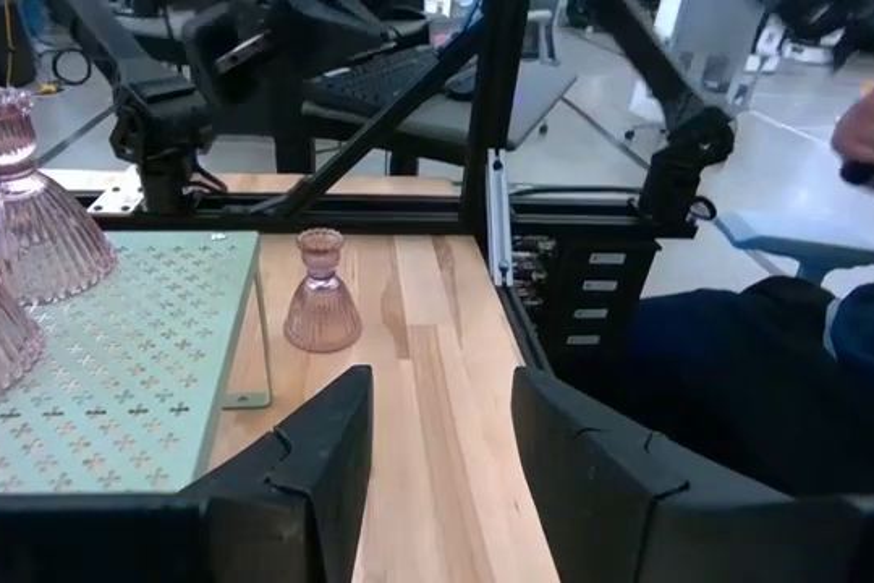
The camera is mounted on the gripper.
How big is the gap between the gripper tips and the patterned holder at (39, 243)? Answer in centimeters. 24.4
